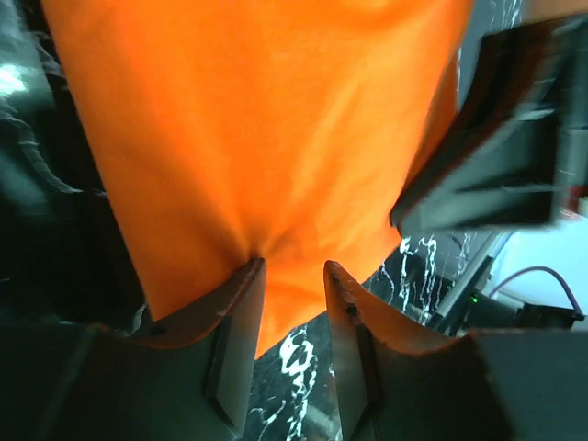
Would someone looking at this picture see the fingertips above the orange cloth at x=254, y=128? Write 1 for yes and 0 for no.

0

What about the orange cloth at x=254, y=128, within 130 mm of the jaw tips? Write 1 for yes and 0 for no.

1

